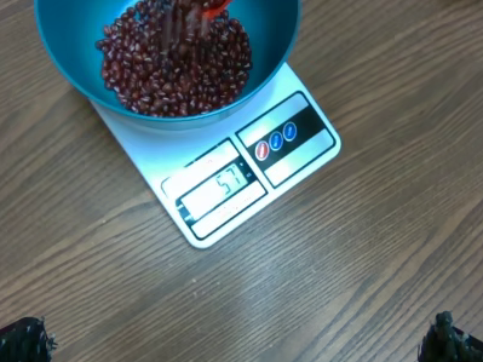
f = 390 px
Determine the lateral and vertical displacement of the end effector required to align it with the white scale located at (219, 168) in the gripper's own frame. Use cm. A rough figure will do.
2 left and 4 down
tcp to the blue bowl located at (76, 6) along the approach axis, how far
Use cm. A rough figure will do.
24
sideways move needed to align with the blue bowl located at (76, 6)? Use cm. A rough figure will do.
12 left
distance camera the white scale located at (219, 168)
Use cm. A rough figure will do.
31
